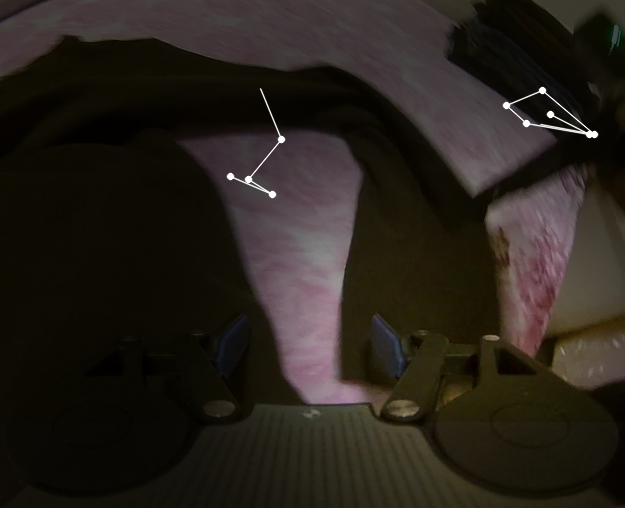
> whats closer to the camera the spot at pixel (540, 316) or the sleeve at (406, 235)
The sleeve at (406, 235)
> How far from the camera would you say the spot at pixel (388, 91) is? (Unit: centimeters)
36.1 cm
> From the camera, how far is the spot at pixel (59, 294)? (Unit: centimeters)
13.0 cm
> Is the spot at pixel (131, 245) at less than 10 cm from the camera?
No
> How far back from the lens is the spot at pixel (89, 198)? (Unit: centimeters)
16.0 cm
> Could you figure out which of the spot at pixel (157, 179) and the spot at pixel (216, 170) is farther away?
The spot at pixel (216, 170)
